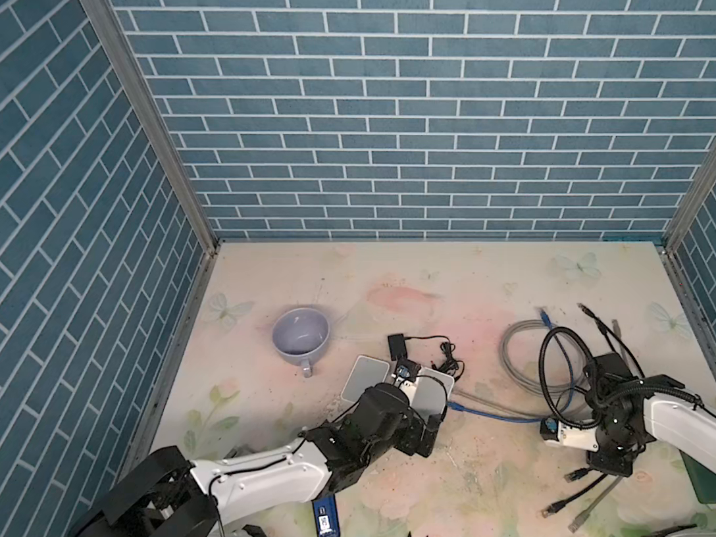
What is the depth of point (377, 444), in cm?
69.9
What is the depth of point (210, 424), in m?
0.930
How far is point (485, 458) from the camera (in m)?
0.886
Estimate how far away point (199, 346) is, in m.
1.046
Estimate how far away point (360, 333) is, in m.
1.054
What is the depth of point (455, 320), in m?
1.089
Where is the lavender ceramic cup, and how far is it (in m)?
(301, 335), 1.034 m
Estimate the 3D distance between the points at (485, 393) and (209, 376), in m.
0.566
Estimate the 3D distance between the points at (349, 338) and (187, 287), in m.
0.451
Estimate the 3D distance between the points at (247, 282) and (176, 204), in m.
0.247
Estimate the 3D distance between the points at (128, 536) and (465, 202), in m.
0.940
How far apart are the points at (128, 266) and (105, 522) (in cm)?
62.0
